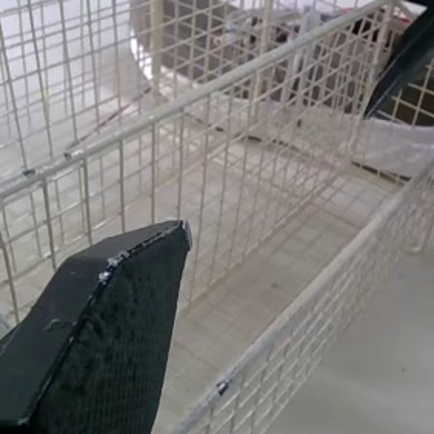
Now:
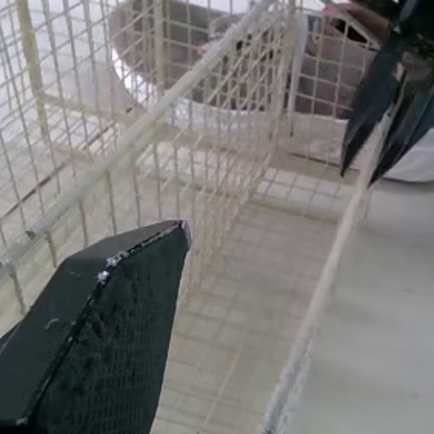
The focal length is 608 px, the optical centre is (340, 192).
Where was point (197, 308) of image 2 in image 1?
[215, 300]
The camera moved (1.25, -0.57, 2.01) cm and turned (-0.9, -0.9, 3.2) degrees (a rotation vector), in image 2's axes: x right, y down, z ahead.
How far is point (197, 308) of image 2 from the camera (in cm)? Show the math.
Match in image 1: (215, 300)
Lens distortion: small
Without the rotation = (215, 300) rotated by (0.9, 0.9, -3.2) degrees = (231, 296)
Disparity in x = 231 - 197 = 34 px
Pixels from centre = 231 - 340 = -109 px
Depth = (focal length · move right - pixels from centre · move ahead) / disparity = (608 · 1.25 - (-109) · 2.01) / 34 = (760 - (-219.09)) / 34 = 979.09 / 34 = 28.8 cm
